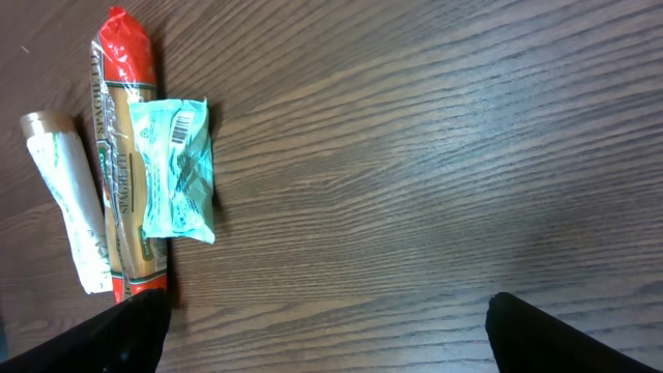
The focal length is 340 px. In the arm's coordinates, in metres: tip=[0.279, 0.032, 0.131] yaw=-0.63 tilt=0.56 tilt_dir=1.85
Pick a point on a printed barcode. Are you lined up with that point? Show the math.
Printed barcode: at (184, 115)
Spot straight below the gripper: (424, 219)
Offset right in the image ≈ -0.196 m
Offset up in the image ≈ 0.075 m
Image right, in the arm's axes = (cos(yaw), sin(yaw)) = (cos(-0.63), sin(-0.63)) = (0.808, -0.589)
Image up, in the arm's axes = (-sin(yaw), cos(yaw)) = (0.589, 0.808)
Move = offset right × image right + offset up × image up = -0.196 × (0.808, -0.589) + 0.075 × (0.589, 0.808) = (-0.114, 0.176) m
Target = tip + move = (0.279, 0.032) + (-0.114, 0.176) = (0.165, 0.208) m
Length of the move = √((-0.114)² + 0.176²) = 0.210 m
Lined up (within 0.02 m)? 0.210 ≥ 0.02, so no
